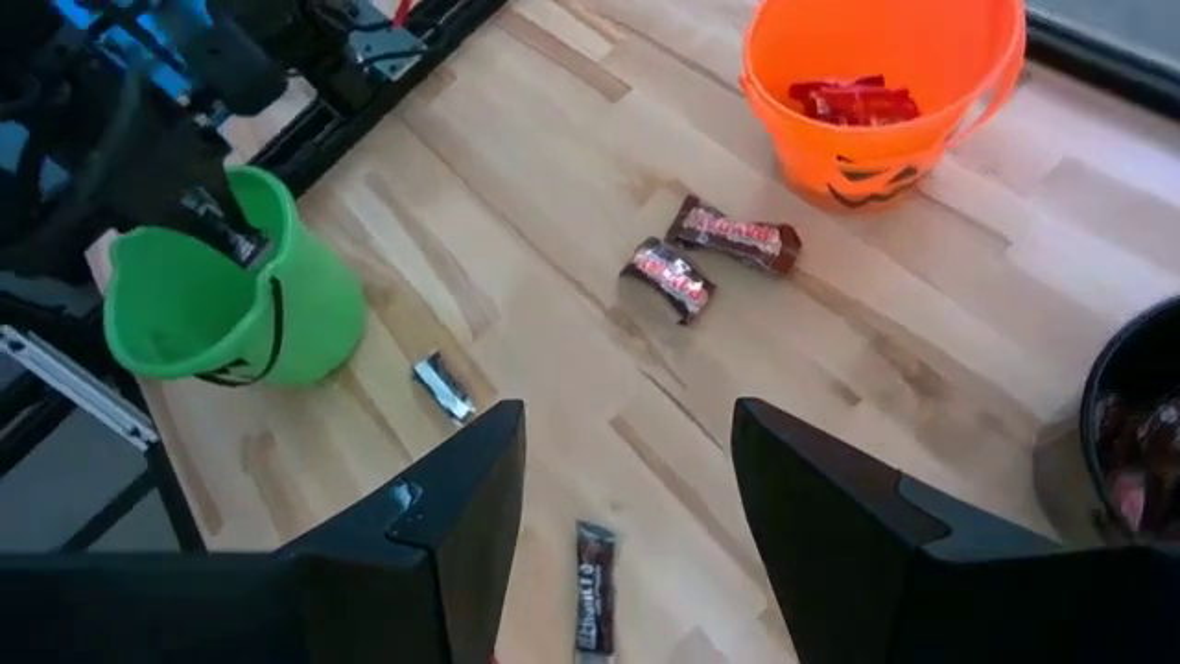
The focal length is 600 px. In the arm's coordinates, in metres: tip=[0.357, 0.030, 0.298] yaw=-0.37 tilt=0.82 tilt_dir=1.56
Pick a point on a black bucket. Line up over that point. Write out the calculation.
Black bucket: at (1136, 366)
Where the gripper would land: (780, 535)
Gap right in the picture ~ 0.178 m
Gap up in the picture ~ 0.068 m
Picture right, in the arm's axes = (cos(yaw), sin(yaw)) = (cos(-0.37), sin(-0.37)) = (0.932, -0.362)
Picture up, in the arm's axes = (-sin(yaw), cos(yaw)) = (0.362, 0.932)
Move = gap right * picture right + gap up * picture up = 0.178 * (0.932, -0.362) + 0.068 * (0.362, 0.932) = (0.191, -0.001) m
Target = tip + move = (0.357, 0.030) + (0.191, -0.001) = (0.548, 0.029) m
Distance to move = sqrt(0.191**2 + (-0.001)**2) = 0.191 m
Lined up to begin with (within 0.02 m)? 0.191 >= 0.02, so no
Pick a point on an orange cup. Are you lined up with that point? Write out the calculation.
Orange cup: at (944, 45)
Where the gripper would land: (780, 535)
Gap right in the picture ~ 0.143 m
Gap up in the picture ~ 0.295 m
Picture right, in the arm's axes = (cos(yaw), sin(yaw)) = (cos(-0.37), sin(-0.37)) = (0.932, -0.362)
Picture up, in the arm's axes = (-sin(yaw), cos(yaw)) = (0.362, 0.932)
Move = gap right * picture right + gap up * picture up = 0.143 * (0.932, -0.362) + 0.295 * (0.362, 0.932) = (0.240, 0.223) m
Target = tip + move = (0.357, 0.030) + (0.240, 0.223) = (0.597, 0.253) m
Distance to move = sqrt(0.240**2 + 0.223**2) = 0.328 m
Lined up (within 0.02 m)? 0.328 >= 0.02, so no
